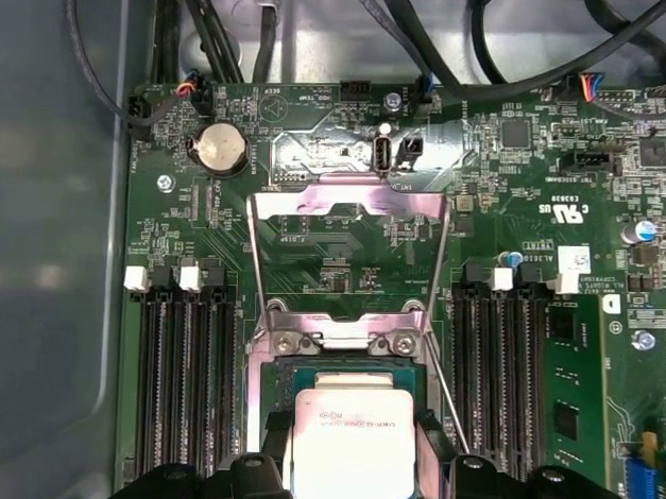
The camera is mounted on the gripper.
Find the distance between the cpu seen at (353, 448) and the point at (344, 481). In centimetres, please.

1.1cm

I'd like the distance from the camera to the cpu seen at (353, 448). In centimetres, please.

14.7cm

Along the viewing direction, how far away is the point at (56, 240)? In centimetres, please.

13.4cm

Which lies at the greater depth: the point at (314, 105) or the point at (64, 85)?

The point at (314, 105)

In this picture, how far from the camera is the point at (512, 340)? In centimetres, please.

16.5cm

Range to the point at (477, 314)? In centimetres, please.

16.7cm

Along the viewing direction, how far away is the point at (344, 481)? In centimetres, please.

14.6cm

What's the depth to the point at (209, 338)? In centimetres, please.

16.6cm

